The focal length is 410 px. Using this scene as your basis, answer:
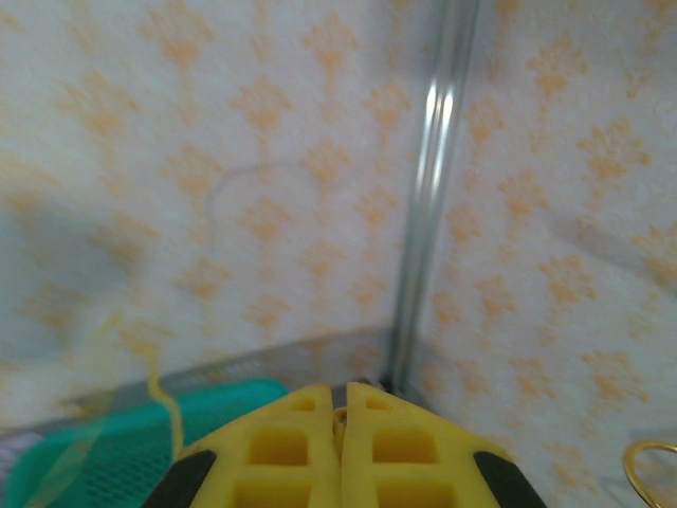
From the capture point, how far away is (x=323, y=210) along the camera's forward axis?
491 mm

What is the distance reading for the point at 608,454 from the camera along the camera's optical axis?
14.93 inches

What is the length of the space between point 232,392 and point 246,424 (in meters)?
0.431

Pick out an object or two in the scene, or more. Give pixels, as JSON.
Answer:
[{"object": "yellow cable", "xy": [156, 385]}]

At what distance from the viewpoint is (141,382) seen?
480 mm

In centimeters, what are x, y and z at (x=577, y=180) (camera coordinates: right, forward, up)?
(20.7, 36.3, 6.2)

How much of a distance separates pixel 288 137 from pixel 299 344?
28.1 centimetres

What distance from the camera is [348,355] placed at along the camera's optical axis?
2.033 ft

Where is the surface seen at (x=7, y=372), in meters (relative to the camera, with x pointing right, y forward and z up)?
(-0.332, 0.407, -0.121)

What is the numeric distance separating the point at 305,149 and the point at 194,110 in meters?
0.119

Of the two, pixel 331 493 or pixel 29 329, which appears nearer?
pixel 331 493

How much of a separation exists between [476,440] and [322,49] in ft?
1.361

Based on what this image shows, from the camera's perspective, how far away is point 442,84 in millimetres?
460

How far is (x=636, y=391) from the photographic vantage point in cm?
34.7

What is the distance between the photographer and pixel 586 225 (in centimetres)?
36.3

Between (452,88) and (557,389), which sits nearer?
(557,389)

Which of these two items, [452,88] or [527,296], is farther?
[452,88]

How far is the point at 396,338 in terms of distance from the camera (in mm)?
628
